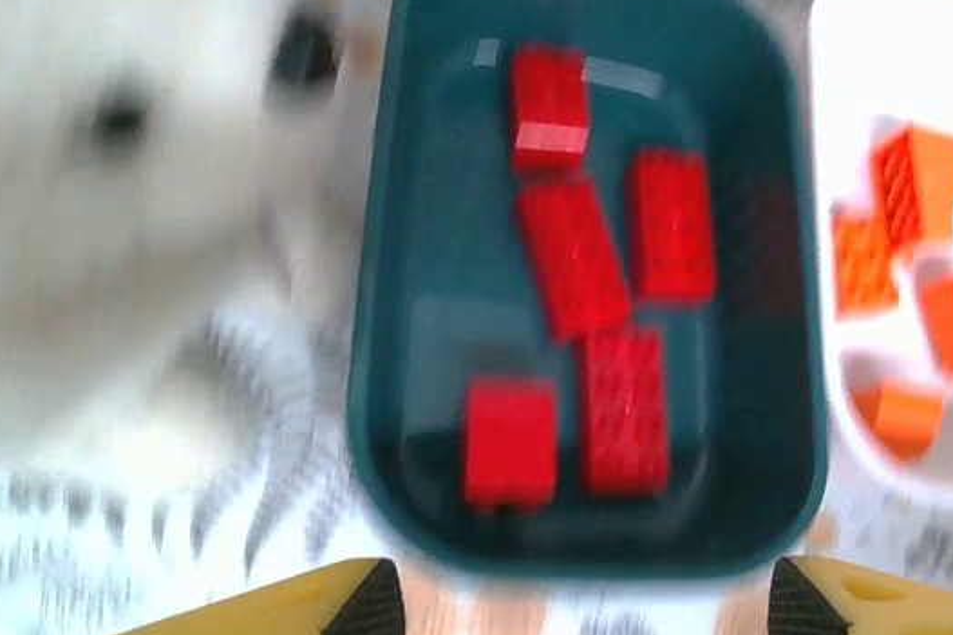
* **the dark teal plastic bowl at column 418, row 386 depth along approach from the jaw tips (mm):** 171
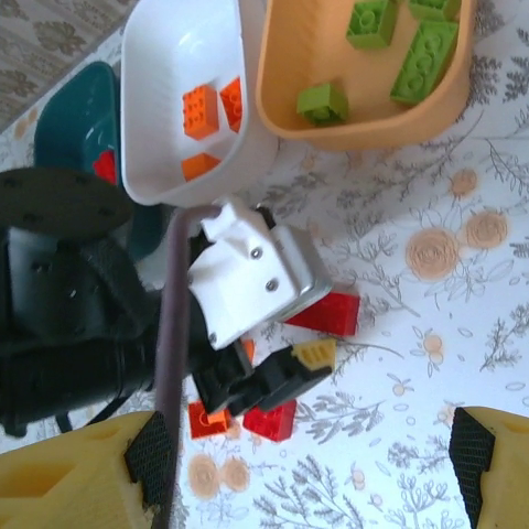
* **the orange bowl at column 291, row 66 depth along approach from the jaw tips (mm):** 335
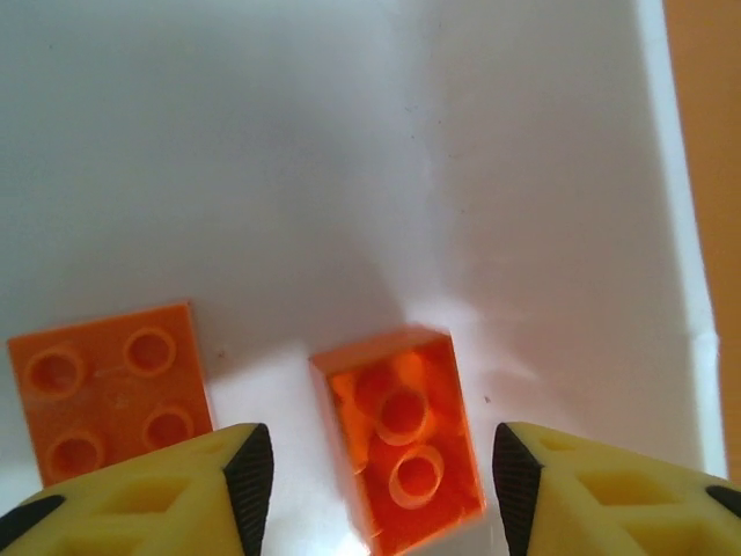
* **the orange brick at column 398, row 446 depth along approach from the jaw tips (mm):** 6
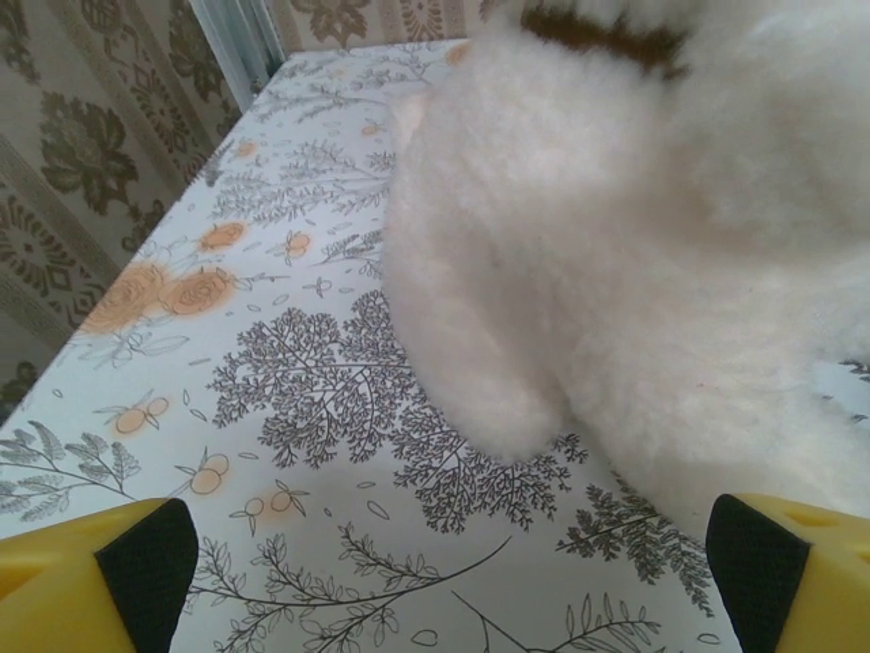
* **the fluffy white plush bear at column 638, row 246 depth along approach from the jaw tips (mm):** 14
